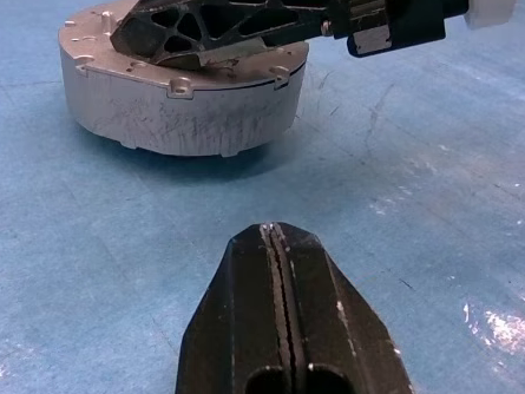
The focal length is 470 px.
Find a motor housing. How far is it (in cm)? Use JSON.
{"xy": [185, 109], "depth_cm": 14.8}
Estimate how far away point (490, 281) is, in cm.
14.0
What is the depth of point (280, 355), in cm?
6.2
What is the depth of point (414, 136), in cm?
20.2
